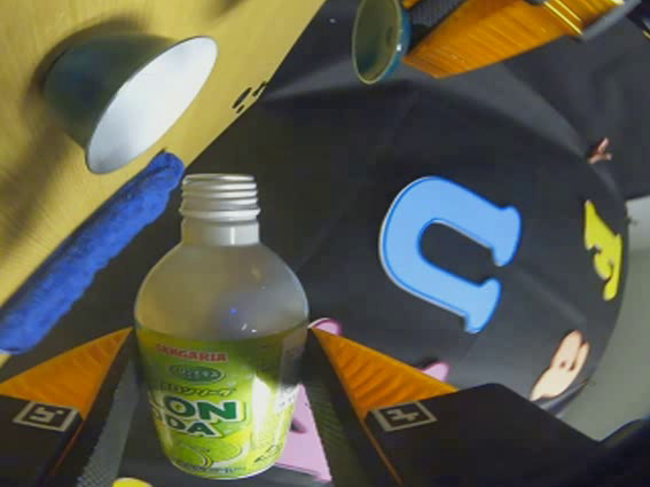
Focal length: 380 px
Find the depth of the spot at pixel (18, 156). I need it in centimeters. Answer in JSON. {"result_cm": 14.2}
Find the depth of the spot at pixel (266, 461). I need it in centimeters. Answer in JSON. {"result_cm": 13.8}
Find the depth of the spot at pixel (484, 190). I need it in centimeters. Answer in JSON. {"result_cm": 69.5}
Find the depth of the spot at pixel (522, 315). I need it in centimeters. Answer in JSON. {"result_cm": 63.5}
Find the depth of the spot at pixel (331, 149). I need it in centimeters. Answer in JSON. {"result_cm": 65.2}
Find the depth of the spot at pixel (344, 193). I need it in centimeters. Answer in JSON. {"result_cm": 62.7}
